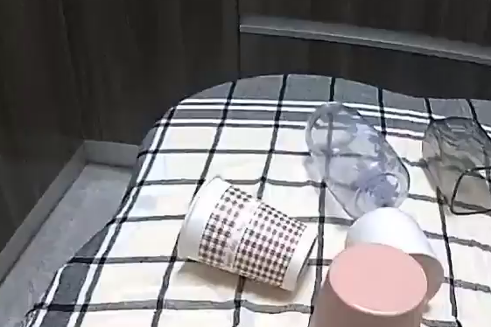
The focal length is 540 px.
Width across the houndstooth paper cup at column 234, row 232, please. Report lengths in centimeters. 5.8 cm
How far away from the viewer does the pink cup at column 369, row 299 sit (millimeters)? 276 mm
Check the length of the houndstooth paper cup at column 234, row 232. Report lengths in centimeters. 9.4 cm
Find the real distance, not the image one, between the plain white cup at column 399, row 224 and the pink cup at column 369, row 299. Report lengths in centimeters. 12.3 cm
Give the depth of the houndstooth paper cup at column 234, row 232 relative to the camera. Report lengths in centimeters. 39.5 cm
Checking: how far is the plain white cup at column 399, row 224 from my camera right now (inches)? 15.1 in
